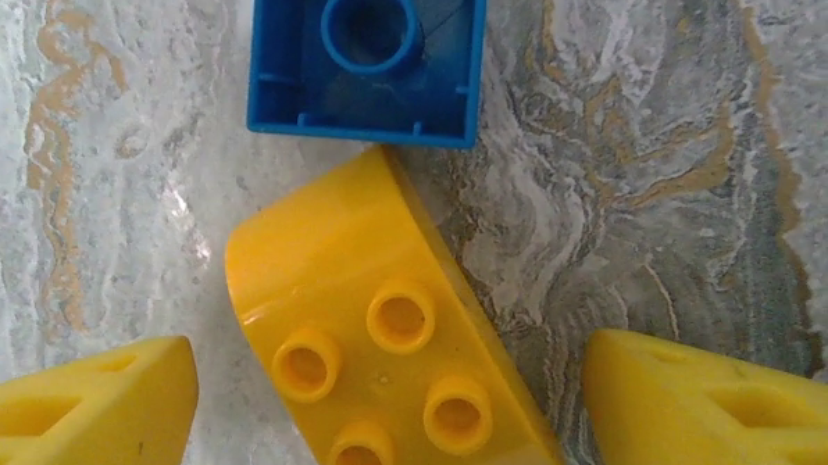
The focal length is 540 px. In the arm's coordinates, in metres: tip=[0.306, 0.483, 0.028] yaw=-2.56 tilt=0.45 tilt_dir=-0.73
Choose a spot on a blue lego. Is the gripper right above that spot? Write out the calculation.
Blue lego: at (371, 24)
Going straight down, the gripper lands at: (391, 358)
Gap right in the image ≈ -0.001 m
Gap up in the image ≈ 0.056 m
Image right, in the arm's axes = (cos(yaw), sin(yaw)) = (cos(-2.56), sin(-2.56)) = (-0.836, -0.549)
Image up, in the arm's axes = (-sin(yaw), cos(yaw)) = (0.549, -0.836)
Move = gap right × image right + gap up × image up = -0.001 × (-0.836, -0.549) + 0.056 × (0.549, -0.836) = (0.032, -0.046) m
Goal = tip + move = (0.306, 0.483) + (0.032, -0.046) = (0.338, 0.437) m
Distance to move = √(0.032² + (-0.046)²) = 0.056 m
Lined up (within 0.02 m)? 0.056 ≥ 0.02, so no
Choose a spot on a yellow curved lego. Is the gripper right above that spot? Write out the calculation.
Yellow curved lego: at (384, 346)
Going straight down, the gripper lands at: (391, 358)
Gap right in the image ≈ 0.001 m
Gap up in the image ≈ 0.009 m
Image right, in the arm's axes = (cos(yaw), sin(yaw)) = (cos(-2.56), sin(-2.56)) = (-0.836, -0.549)
Image up, in the arm's axes = (-sin(yaw), cos(yaw)) = (0.549, -0.836)
Move = gap right × image right + gap up × image up = 0.001 × (-0.836, -0.549) + 0.009 × (0.549, -0.836) = (0.004, -0.008) m
Goal = tip + move = (0.306, 0.483) + (0.004, -0.008) = (0.310, 0.475) m
Distance to move = √(0.004² + (-0.008)²) = 0.009 m
Lined up (within 0.02 m)? 0.009 < 0.02, so yes
